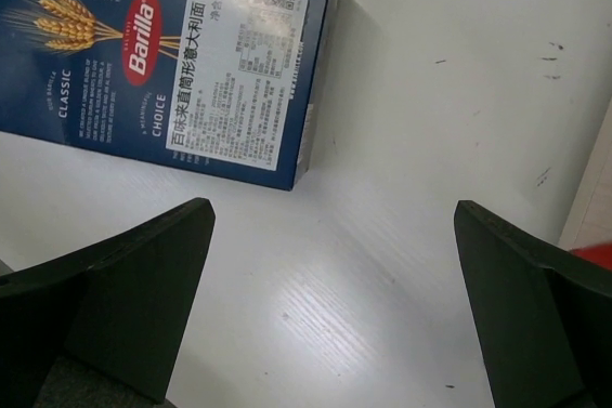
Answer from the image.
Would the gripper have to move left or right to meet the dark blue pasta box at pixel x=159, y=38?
left
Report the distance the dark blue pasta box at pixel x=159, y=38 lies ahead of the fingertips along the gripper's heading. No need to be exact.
5 in
